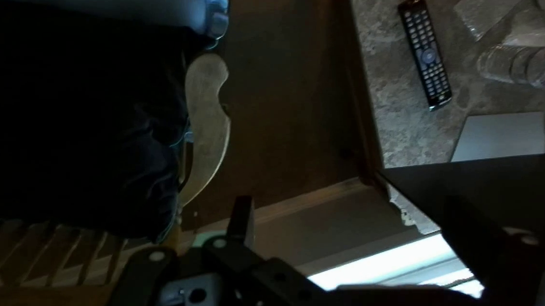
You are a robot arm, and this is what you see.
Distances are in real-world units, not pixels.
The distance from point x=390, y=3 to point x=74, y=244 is 0.67 m.
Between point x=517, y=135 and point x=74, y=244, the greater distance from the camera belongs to point x=517, y=135.
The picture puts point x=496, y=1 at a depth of 0.64 m.
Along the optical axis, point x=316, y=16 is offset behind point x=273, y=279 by 1.06 m.
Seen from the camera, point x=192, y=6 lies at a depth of 0.63 m.
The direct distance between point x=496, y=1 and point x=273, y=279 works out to 0.75 m.
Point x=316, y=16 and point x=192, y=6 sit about 0.61 m from each other.
